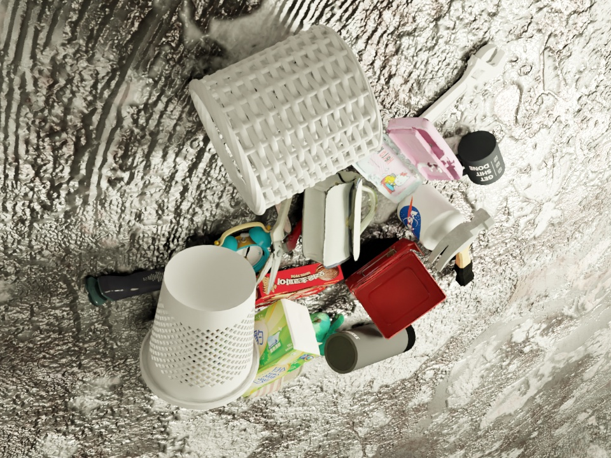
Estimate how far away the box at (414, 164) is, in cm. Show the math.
Opposite edges: (391, 119), (456, 179)
Real size across the line of sight ~ 15.4 cm
Size in pixels = sqrt((456 - 391)**2 + (179 - 119)**2) = 88 px
Focal length ~ 580 px
Depth = focal length * real size / size in pixels = 580 * 15.4 / 88 = 101.5 cm
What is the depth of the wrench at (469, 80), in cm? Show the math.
Opposite edges: (421, 118), (502, 49)
Real size across the line of sight ~ 18.2 cm
Size in pixels = sqrt((502 - 421)**2 + (118 - 49)**2) = 106 px
Depth = focal length * real size / size in pixels = 580 * 18.2 / 106 = 99.6 cm
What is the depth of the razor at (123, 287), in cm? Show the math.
Opposite edges: (86, 289), (162, 281)
Real size across the line of sight ~ 12.0 cm
Size in pixels = sqrt((162 - 86)**2 + (289 - 281)**2) = 76 px
Depth = focal length * real size / size in pixels = 580 * 12.0 / 76 = 91.6 cm
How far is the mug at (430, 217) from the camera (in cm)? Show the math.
Opposite edges: (406, 197), (444, 237)
Real size across the line of sight ~ 10.6 cm
Size in pixels = sqrt((444 - 406)**2 + (237 - 197)**2) = 55 px
Depth = focal length * real size / size in pixels = 580 * 10.6 / 55 = 111.8 cm
